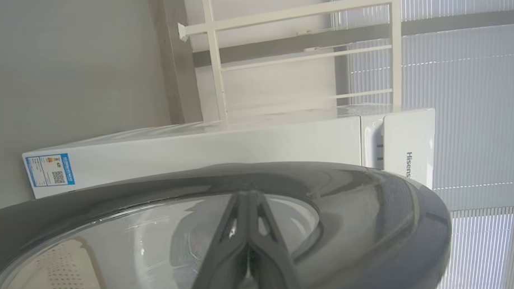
Does the small blue label fit in 10 centimetres of space side to side?
[a] Yes
[b] No
[a]
